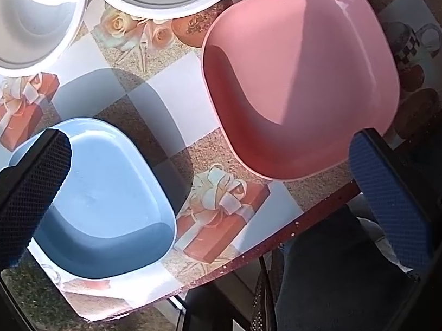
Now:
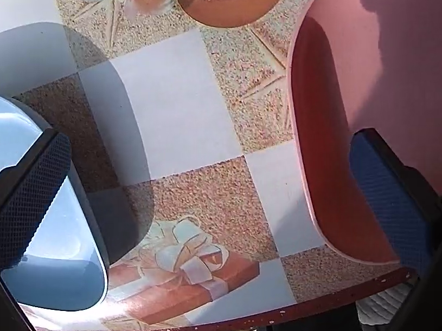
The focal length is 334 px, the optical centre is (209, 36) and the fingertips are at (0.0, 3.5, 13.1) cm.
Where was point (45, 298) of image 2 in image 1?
[132, 261]
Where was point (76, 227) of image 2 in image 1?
[146, 196]
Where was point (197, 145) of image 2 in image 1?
[208, 118]
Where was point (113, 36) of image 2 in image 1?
[144, 66]
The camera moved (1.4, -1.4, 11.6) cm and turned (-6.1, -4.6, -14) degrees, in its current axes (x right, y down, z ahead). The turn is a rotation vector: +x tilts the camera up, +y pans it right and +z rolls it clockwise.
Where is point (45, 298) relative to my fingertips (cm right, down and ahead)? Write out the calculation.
Same point in image 1: (132, 261)
Lens distortion: too large to triangulate
Estimated depth: about 13.3 cm
Right of the camera: about -9.8 cm
Down from the camera: about 15.6 cm
From the fingertips = (right, down, depth) - fingertips = (-9.8, 15.6, 13.3) - (0.0, 3.5, 13.1) = (-9.8, 12.1, 0.2) cm
Between the fingers? no
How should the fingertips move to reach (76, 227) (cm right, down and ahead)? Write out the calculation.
Same point in image 1: (146, 196)
Lens distortion: too large to triangulate
Estimated depth: about 15.3 cm
Right of the camera: about -7.4 cm
Down from the camera: about 10.7 cm
From the fingertips = (right, down, depth) - fingertips = (-7.4, 10.7, 15.3) - (0.0, 3.5, 13.1) = (-7.4, 7.2, 2.2) cm
Between the fingers? no
